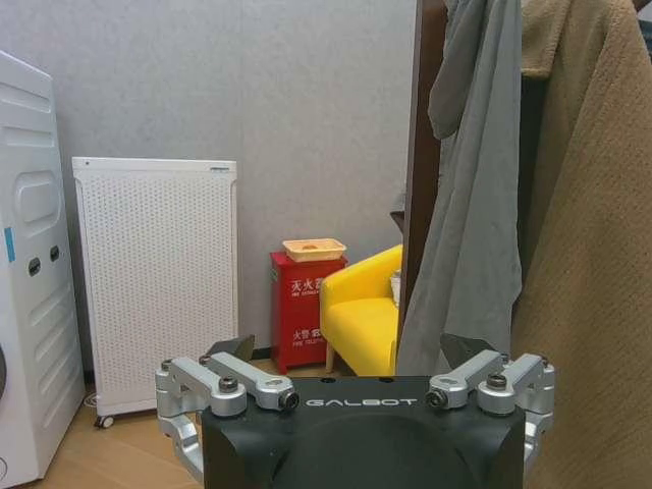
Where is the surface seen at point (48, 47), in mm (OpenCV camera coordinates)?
(-903, -650, 1223)

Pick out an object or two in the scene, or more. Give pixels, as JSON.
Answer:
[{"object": "grey hooded jacket", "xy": [480, 203]}]

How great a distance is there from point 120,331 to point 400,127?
1421mm

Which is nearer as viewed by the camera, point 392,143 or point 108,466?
point 108,466

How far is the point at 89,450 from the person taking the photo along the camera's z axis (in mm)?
1236

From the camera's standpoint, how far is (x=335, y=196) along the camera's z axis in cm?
166.8

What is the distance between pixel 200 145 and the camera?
1.44 m

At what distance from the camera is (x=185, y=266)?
1.31 m

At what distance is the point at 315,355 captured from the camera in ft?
5.33

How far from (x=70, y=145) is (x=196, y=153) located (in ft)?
1.40

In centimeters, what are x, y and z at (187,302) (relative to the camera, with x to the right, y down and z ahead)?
(-47.3, 22.1, 133.6)

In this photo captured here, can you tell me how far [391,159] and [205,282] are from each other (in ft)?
3.24

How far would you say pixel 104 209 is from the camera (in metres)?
1.18

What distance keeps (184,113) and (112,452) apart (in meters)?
1.23

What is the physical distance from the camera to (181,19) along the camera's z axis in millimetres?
1328

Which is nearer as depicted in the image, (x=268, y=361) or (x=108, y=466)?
(x=108, y=466)

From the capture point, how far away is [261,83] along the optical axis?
4.811ft
